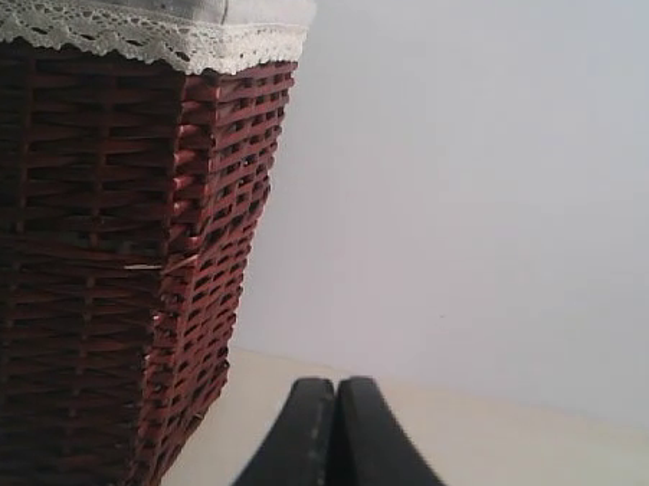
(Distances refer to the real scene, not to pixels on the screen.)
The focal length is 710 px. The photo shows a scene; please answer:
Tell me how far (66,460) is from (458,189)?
39.8 centimetres

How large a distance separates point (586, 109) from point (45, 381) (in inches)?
19.03

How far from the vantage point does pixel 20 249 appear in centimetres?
39.4

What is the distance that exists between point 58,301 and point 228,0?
192mm

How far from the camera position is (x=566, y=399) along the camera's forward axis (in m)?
0.727

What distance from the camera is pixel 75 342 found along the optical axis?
16.23 inches

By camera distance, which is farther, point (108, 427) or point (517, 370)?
point (517, 370)

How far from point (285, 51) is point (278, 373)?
1.130 ft

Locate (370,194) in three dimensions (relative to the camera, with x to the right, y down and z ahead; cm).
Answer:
(4.3, -4.5, 66.3)

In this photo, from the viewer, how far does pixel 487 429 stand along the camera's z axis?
2.232 ft

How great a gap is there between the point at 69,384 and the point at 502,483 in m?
0.371

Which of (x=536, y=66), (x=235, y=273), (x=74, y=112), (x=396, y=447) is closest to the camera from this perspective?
(x=396, y=447)

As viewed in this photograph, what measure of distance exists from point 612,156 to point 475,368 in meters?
0.247

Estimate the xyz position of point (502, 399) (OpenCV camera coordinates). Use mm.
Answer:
(183, 160, 732)

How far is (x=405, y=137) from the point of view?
0.641 metres

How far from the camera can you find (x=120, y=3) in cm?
34.1

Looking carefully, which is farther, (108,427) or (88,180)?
(108,427)

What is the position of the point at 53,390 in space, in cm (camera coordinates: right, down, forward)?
(-16.0, 8.7, 42.5)

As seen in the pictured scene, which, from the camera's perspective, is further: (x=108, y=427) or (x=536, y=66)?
(x=536, y=66)

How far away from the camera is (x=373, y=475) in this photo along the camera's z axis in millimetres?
85

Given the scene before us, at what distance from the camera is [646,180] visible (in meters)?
0.640

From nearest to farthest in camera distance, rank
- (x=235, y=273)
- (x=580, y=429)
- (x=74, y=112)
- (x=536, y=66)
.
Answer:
(x=74, y=112) < (x=235, y=273) < (x=536, y=66) < (x=580, y=429)

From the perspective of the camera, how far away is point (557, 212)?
0.657 metres
